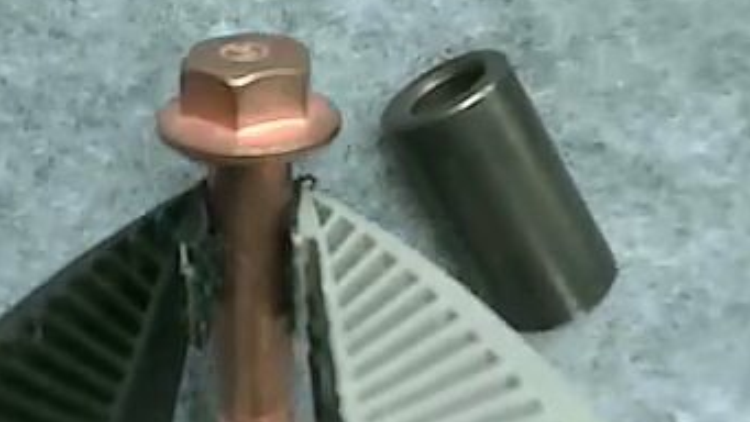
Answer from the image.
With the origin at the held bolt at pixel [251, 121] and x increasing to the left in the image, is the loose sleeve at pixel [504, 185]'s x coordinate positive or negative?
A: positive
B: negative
B

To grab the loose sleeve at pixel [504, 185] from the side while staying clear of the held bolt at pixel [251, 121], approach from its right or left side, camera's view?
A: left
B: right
B

